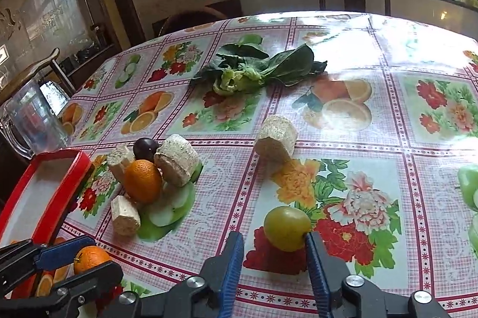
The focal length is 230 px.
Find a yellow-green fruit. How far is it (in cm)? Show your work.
Pixel: (286, 225)
Edge pixels: (277, 247), (294, 207)
Size in pixels = √((294 − 277)² + (247 − 207)²) = 43 px
Physical size ≈ 2.4 cm
Distance from the camera = focal length × physical size / size in pixels = 230 × 2.4 / 43 = 12.8 cm
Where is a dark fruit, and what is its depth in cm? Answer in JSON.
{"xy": [145, 147], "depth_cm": 18.9}
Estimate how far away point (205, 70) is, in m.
0.265
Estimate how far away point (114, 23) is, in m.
1.087
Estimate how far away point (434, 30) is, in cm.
27.2
